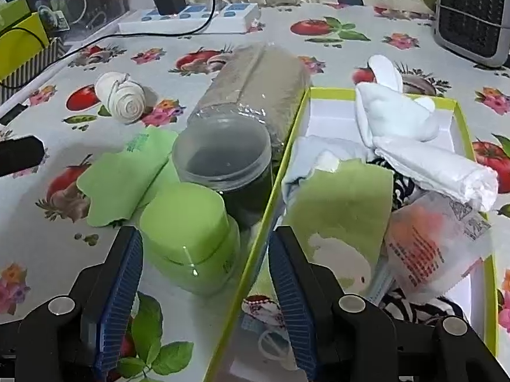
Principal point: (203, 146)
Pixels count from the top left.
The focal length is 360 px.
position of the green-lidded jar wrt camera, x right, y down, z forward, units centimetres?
(-0.7, 5.1, 19.3)

